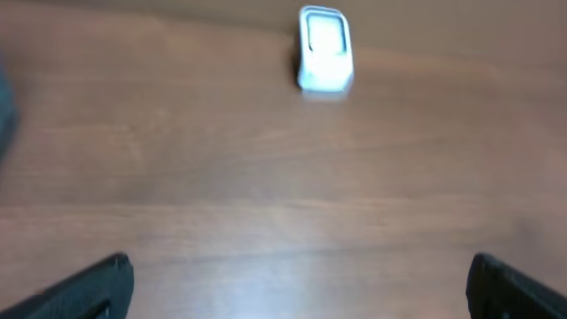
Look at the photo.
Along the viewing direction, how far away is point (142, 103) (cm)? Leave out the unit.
49

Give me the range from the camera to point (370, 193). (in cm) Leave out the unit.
49

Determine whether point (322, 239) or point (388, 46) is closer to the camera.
point (322, 239)

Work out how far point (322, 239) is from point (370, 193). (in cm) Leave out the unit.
11

